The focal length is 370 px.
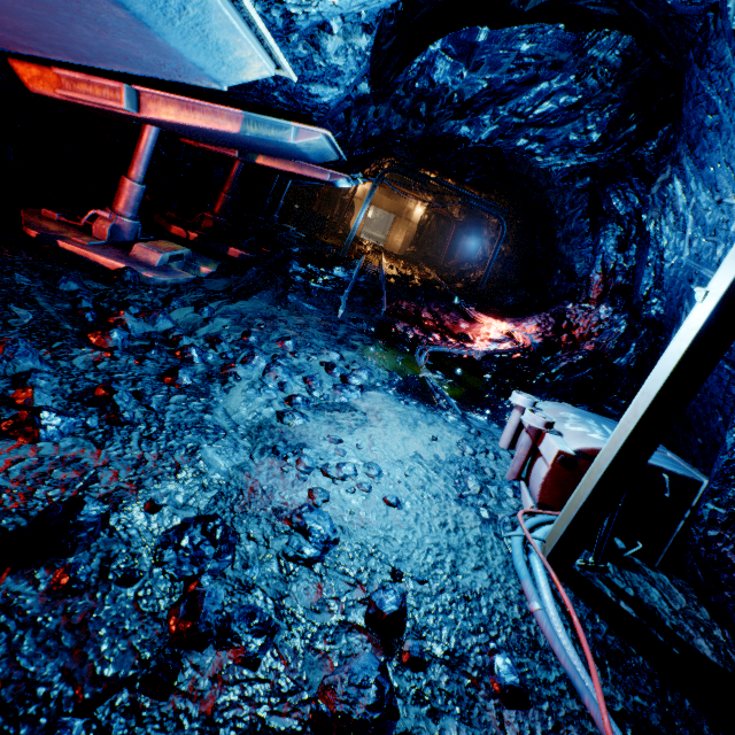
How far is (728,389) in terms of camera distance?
10.8 feet

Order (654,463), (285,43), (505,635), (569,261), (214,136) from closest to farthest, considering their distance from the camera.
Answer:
(505,635)
(285,43)
(654,463)
(214,136)
(569,261)

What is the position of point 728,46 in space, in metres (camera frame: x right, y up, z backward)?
(2.65, 2.35, -2.69)

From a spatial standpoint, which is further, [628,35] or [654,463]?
[628,35]

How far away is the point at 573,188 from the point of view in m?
8.55

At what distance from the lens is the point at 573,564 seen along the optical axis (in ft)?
8.42

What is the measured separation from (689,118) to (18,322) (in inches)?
225

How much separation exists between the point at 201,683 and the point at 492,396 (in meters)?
4.86

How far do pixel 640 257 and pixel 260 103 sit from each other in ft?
23.2

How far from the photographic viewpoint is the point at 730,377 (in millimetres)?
3246

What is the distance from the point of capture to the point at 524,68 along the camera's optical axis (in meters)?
4.50

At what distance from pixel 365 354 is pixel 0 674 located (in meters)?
4.43

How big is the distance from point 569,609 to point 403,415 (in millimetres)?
2094

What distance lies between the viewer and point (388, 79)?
503 centimetres

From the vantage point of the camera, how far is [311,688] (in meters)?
1.43

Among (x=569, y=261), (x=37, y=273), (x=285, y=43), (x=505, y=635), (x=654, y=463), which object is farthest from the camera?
(x=569, y=261)

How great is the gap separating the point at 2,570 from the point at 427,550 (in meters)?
1.97

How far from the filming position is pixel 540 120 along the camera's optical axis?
4.93 m

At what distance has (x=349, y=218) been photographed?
950 inches

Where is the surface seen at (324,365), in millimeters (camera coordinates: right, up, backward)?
(-512, 20, -4367)

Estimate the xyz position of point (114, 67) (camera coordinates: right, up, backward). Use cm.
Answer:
(-142, 168, -206)

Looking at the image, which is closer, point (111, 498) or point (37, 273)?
point (111, 498)

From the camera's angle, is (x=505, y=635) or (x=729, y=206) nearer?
(x=505, y=635)
